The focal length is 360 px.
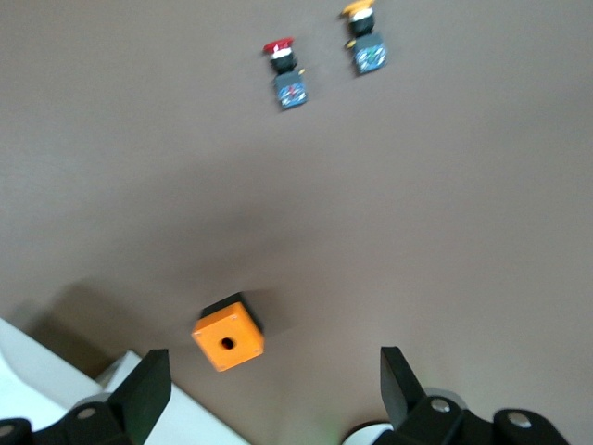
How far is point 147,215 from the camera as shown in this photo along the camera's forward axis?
51.3cm

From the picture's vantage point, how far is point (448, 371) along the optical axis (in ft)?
2.06

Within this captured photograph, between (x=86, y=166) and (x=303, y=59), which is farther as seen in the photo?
(x=86, y=166)

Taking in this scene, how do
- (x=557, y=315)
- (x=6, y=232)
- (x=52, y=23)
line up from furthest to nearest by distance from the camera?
1. (x=557, y=315)
2. (x=6, y=232)
3. (x=52, y=23)

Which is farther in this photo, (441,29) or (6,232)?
(6,232)

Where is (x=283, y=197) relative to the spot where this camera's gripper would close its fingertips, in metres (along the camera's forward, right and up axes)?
(0.349, -0.010, 0.098)

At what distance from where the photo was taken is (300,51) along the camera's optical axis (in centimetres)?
45.1

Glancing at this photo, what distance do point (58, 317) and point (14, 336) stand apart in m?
0.10

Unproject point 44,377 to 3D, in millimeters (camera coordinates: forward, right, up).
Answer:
(455, -326, -197)

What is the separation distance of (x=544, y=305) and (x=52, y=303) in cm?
79.2

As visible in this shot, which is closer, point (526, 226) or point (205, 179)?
point (205, 179)

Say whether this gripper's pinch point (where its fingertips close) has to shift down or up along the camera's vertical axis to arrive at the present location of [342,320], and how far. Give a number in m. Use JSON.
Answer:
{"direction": "down", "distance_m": 0.097}

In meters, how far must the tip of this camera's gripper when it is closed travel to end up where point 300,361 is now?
0.47

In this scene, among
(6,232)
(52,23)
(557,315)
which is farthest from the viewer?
(557,315)

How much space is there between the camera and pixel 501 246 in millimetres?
551

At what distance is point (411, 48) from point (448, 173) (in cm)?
17.7

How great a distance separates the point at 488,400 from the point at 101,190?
74.6 centimetres

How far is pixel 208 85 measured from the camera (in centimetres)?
46.0

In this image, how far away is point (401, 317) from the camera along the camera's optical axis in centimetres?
58.6

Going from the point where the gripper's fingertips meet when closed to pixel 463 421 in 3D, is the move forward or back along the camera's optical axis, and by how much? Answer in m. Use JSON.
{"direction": "back", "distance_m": 0.065}

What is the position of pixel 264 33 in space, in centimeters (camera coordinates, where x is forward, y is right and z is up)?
(44.3, -4.2, 23.6)

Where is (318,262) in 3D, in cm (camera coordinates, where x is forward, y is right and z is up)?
(54.8, 3.0, -5.9)

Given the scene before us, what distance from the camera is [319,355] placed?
60.4cm

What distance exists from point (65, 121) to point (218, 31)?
23.3 cm

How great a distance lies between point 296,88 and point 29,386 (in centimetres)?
49.0

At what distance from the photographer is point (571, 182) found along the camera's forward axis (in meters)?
0.52

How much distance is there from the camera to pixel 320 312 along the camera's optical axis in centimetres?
57.7
